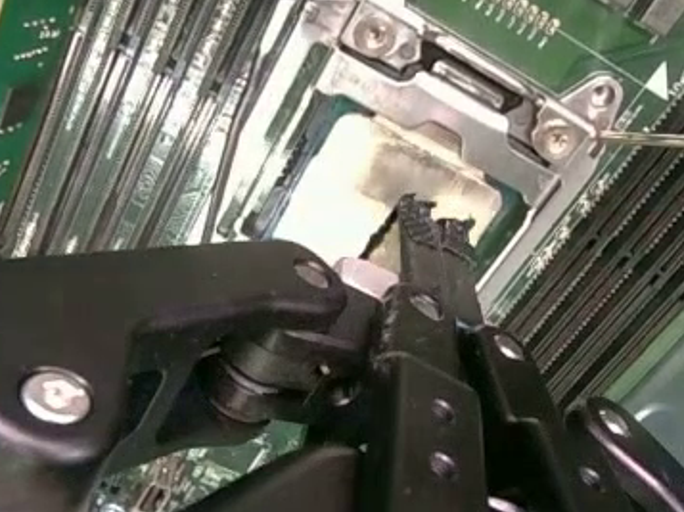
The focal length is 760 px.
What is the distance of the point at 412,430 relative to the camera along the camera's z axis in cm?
8.4

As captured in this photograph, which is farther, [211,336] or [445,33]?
[445,33]

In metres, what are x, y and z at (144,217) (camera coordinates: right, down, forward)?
(-0.047, -0.009, 0.183)

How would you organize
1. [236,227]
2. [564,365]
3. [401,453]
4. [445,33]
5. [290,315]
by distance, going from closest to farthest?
[401,453] < [290,315] < [445,33] < [236,227] < [564,365]

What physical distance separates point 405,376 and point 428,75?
86mm

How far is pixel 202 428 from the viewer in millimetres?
104

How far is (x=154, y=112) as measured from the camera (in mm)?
170

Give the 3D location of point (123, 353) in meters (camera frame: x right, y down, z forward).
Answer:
(-0.023, 0.010, 0.080)

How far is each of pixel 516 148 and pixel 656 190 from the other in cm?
3.7

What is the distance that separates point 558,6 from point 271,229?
7.9 centimetres

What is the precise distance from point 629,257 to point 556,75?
0.05m

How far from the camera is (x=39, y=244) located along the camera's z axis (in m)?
0.19

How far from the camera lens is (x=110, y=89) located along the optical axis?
0.17 m

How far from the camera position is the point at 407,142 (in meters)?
0.17

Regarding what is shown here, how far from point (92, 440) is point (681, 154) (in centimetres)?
15.2

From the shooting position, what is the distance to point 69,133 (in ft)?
0.56

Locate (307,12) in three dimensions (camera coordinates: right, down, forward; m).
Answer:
(-0.007, -0.050, 0.160)

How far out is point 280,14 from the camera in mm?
160

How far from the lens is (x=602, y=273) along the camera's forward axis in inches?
7.37

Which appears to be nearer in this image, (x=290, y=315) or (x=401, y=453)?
(x=401, y=453)

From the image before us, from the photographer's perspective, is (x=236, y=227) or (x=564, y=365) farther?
(x=564, y=365)

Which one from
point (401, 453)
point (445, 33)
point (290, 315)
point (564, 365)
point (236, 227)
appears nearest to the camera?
point (401, 453)
